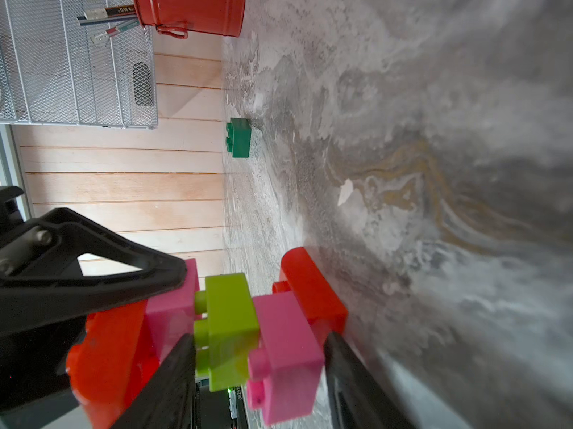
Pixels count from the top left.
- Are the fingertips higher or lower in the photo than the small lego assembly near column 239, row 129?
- Lower.
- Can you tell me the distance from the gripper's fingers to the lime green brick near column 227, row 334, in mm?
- 17 mm.
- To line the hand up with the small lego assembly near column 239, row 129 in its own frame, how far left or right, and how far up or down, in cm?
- Left 2.8 cm, then up 4.2 cm.
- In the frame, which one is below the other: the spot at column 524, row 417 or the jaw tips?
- The spot at column 524, row 417.
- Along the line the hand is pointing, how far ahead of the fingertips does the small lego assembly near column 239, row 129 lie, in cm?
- 20.6 cm.
